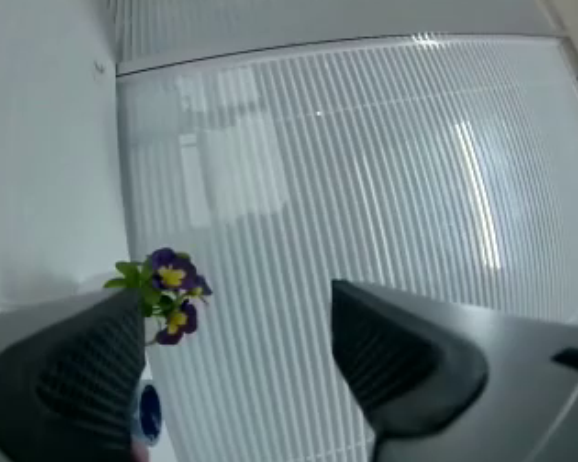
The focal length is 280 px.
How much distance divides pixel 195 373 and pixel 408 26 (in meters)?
0.882

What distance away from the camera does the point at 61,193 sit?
260mm

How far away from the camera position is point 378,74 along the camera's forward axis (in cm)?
53.0

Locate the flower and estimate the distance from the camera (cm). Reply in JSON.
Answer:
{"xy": [164, 294], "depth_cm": 27.3}

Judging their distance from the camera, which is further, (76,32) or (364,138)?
(364,138)

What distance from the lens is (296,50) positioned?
1.618ft

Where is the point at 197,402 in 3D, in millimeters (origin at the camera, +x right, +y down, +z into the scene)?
(-160, 335, 496)

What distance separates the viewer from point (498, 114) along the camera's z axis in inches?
23.37

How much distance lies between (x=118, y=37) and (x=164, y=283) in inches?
20.83

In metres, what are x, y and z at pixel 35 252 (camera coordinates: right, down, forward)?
(-0.245, 0.037, 0.213)

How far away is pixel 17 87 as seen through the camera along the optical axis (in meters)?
0.169

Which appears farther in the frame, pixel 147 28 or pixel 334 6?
pixel 334 6

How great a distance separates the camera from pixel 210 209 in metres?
0.483

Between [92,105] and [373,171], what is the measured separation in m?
0.522

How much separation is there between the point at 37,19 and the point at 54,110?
11.8 centimetres

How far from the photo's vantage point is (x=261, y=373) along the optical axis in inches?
20.32

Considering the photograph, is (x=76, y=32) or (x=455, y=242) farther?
(x=455, y=242)

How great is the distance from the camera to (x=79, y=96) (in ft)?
0.965
